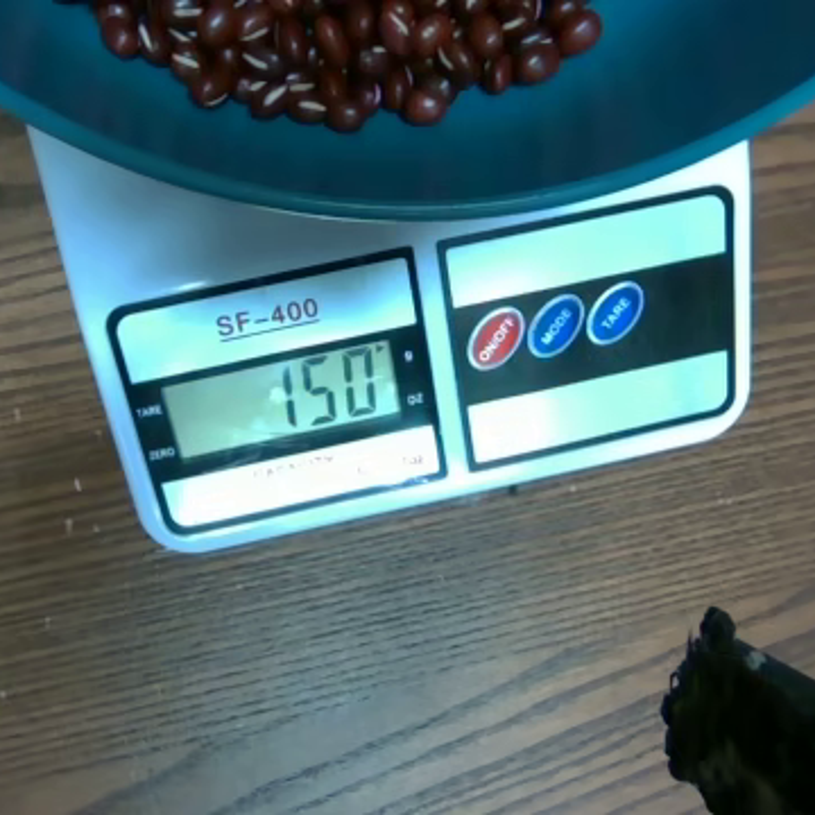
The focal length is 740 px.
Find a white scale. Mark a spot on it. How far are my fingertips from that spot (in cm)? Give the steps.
Where the fingertips would meet: at (339, 669), depth ≈ 9.5 cm
White scale: at (358, 370), depth ≈ 17.1 cm
Forward = object depth - fingertip depth = 17.1 - 9.5 = 7.6 cm
Right of the fingertips ≈ 0.4 cm
Down from the fingertips ≈ -4.3 cm
Straight-line distance = sqrt(forward^2 + right^2 + down^2) = sqrt(7.6^2 + 0.4^2 + (-4.3)^2) = 8.7 cm
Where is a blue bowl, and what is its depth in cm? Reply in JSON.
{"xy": [700, 69], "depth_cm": 10.4}
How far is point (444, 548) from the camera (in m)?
0.201
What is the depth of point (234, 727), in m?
0.205
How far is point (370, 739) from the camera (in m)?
0.210
